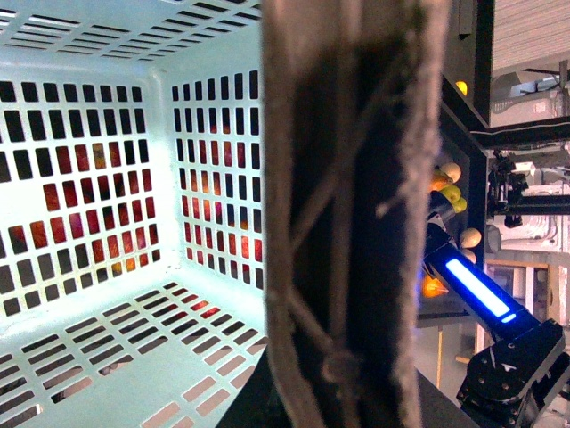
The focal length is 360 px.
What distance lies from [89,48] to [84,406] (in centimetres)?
23.8

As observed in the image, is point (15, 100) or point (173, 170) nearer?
point (15, 100)

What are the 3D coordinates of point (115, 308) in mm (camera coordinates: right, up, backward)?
(-154, -81, -321)

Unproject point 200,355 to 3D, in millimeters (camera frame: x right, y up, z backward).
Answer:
(-64, -105, -273)

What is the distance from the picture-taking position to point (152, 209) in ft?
1.133

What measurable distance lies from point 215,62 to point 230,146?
0.064 metres

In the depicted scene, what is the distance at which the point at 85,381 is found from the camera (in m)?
0.248

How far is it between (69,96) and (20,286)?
0.501 ft

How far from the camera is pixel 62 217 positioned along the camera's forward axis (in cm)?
28.6

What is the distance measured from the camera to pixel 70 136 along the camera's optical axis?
0.279m

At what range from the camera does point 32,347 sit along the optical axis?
27.7 centimetres

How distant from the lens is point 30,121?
0.258m

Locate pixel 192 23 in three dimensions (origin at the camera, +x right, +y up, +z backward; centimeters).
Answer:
(-5.5, 11.7, -21.1)

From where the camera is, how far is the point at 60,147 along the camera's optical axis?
27.5 centimetres

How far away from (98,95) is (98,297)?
0.175 metres

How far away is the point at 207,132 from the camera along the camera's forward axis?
0.984ft

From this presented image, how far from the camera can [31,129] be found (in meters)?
0.260

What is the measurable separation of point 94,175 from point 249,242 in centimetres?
14.3

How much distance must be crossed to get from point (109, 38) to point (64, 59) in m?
0.057
